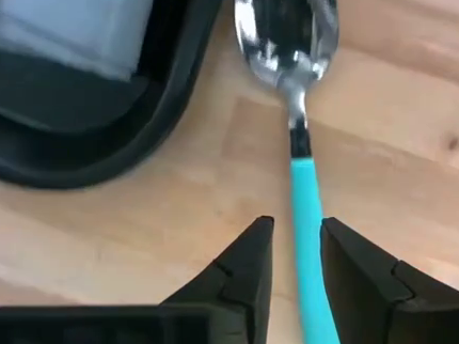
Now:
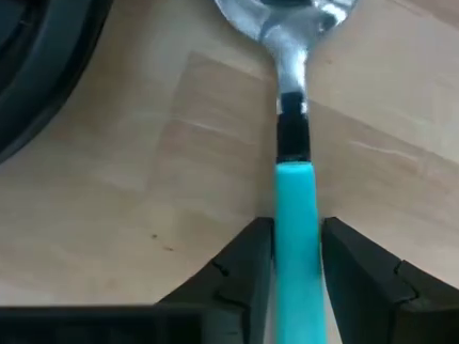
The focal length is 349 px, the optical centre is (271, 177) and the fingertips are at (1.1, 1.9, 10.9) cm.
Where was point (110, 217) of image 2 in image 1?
[192, 202]
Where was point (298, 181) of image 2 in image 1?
[304, 170]
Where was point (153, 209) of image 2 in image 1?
[217, 195]
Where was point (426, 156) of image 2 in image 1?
[396, 153]
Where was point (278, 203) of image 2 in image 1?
[293, 187]
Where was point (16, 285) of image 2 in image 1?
[135, 249]
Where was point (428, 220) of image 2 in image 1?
[404, 198]
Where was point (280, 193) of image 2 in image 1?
[293, 180]
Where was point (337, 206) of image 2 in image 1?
[337, 190]
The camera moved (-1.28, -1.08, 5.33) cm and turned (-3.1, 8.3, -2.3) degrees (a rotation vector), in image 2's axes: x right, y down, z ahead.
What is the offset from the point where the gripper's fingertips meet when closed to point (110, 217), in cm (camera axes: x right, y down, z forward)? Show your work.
Match in image 1: (192, 202)
Lens distortion: small
Corrected for the turn = (192, 202) rotated by (3.1, -8.3, 2.3) degrees = (136, 179)
Disparity in y = 179 - 217 = -38 px
Pixels from centre = 179 - 177 = 2 px
Depth = (focal length * move down - pixels from centre * move ahead) / disparity = (349 * (-1.08) - 2 * 5.33) / (-38) = (-376.92 - 10.66) / (-38) = -387.58 / (-38) = 10.2 cm
Right of the camera = (x - centre x) * depth / focal length = (110 - 271) * 10.2 / 349 = -4.7 cm
Down from the camera = (y - centre y) * depth / focal length = (217 - 177) * 10.2 / 349 = 1.2 cm
From the fingertips = (right, down, depth) - fingertips = (-4.7, 1.2, 10.2) - (1.1, 1.9, 10.9) = (-5.8, -0.7, -0.7) cm
Would the fingertips close on that exact spot? no
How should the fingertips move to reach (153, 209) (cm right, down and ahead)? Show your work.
Match in image 1: (217, 195)
Lens distortion: small
Corrected for the turn = (217, 195) rotated by (3.1, -8.3, 2.3) degrees = (163, 173)
Disparity in y = 173 - 209 = -36 px
Pixels from centre = 173 - 177 = -4 px
Depth = (focal length * move down - pixels from centre * move ahead) / disparity = (349 * (-1.08) - (-4) * 5.33) / (-36) = (-376.92 - (-21.32)) / (-36) = -355.6 / (-36) = 9.9 cm
Right of the camera = (x - centre x) * depth / focal length = (153 - 271) * 9.9 / 349 = -3.3 cm
Down from the camera = (y - centre y) * depth / focal length = (209 - 177) * 9.9 / 349 = 0.9 cm
From the fingertips = (right, down, depth) - fingertips = (-3.3, 0.9, 9.9) - (1.1, 1.9, 10.9) = (-4.4, -1.0, -1.0) cm
Would the fingertips close on that exact spot? maybe
